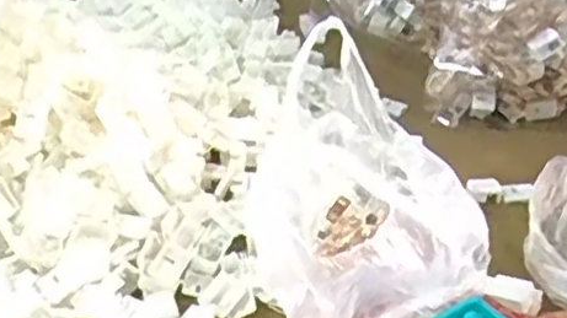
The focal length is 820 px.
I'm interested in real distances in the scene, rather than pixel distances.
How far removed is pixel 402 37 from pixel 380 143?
0.35 metres

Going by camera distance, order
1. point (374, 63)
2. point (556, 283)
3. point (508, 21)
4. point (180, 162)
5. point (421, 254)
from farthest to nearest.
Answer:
point (374, 63), point (508, 21), point (180, 162), point (556, 283), point (421, 254)

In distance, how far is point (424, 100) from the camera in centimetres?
73.4

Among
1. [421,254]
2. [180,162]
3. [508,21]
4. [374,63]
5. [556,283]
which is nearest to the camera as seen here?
[421,254]

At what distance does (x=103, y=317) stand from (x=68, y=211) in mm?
83

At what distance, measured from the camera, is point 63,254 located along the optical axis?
530 mm

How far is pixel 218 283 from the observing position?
52.8 cm

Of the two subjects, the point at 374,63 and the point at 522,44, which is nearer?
the point at 522,44

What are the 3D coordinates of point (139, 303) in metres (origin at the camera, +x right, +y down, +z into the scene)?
(-0.088, 0.089, 0.512)

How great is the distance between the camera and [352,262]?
0.41 metres

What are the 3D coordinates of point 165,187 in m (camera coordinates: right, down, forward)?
(-0.083, 0.020, 0.592)

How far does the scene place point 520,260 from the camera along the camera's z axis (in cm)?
56.0

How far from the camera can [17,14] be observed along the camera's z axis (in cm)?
63.5

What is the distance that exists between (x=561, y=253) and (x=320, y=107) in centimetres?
26.3

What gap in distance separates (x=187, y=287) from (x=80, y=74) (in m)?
0.20

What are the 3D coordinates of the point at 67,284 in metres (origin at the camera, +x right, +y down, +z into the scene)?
(-0.132, 0.077, 0.513)

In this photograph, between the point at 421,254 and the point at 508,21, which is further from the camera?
the point at 508,21

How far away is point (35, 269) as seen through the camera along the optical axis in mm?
537

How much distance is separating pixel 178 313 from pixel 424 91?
336 mm

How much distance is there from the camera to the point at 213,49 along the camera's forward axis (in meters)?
0.77

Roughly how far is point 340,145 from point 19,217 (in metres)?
0.21

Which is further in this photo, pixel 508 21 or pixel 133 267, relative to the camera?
pixel 508 21

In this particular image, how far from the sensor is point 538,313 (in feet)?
1.64
